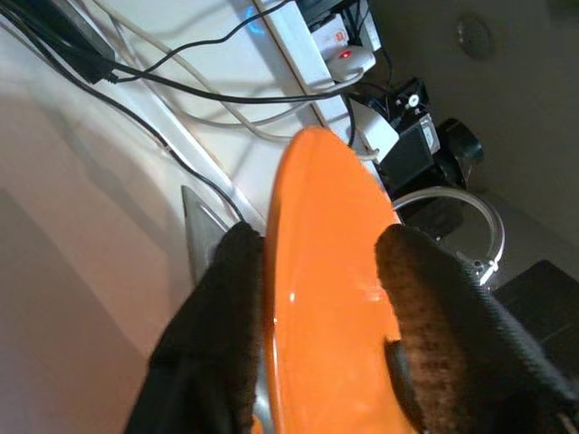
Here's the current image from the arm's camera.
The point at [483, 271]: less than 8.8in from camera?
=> nope
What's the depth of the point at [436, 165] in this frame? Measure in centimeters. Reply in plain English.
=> In this image, the depth of the point at [436, 165] is roughly 78.8cm.
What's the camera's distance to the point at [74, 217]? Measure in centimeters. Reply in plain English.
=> The camera sees the point at [74, 217] at a depth of 23.0cm.
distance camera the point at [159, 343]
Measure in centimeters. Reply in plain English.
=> The range from the camera to the point at [159, 343] is 7.2cm.
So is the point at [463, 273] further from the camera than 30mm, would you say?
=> yep
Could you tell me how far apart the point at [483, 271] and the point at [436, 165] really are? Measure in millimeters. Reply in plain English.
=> From the point at [483, 271] to the point at [436, 165] it is 373mm.
